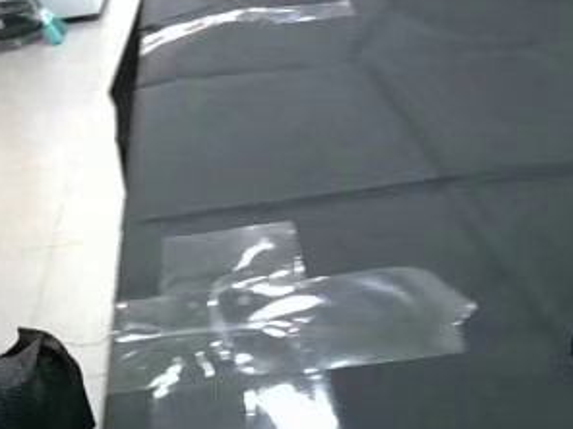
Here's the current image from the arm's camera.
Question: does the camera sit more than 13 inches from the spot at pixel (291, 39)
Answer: yep

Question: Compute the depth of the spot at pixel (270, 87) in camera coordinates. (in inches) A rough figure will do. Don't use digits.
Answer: twenty-one inches

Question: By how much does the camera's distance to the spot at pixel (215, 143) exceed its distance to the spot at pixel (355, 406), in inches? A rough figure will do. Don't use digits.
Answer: eight inches

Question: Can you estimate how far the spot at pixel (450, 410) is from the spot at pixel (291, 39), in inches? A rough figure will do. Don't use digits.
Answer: seventeen inches

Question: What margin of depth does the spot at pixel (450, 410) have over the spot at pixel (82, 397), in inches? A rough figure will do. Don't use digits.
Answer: six inches

